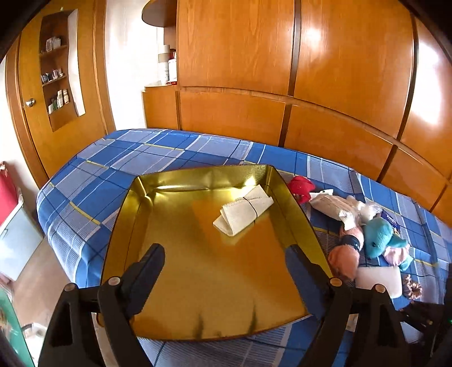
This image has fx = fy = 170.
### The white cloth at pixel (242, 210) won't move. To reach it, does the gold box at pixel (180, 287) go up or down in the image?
up

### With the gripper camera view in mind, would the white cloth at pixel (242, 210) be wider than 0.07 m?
nope

